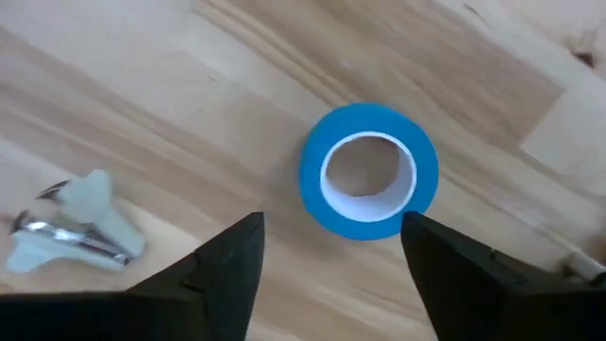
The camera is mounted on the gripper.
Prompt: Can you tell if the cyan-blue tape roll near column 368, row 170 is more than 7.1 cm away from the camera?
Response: yes

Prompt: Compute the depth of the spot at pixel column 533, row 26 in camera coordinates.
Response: approximately 13.7 cm

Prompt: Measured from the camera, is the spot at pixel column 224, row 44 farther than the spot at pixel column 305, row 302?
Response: no

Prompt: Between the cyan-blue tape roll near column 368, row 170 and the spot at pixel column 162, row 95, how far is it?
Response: approximately 11.1 cm

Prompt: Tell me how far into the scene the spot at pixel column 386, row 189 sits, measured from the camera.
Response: approximately 16.0 cm

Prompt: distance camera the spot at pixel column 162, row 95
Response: approximately 15.0 cm

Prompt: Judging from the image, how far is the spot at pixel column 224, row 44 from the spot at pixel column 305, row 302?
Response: approximately 15.0 cm

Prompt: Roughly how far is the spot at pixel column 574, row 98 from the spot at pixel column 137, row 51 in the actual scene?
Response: approximately 21.1 cm

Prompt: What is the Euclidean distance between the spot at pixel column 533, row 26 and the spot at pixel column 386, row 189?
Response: approximately 10.0 cm

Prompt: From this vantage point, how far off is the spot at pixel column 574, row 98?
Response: approximately 14.5 cm

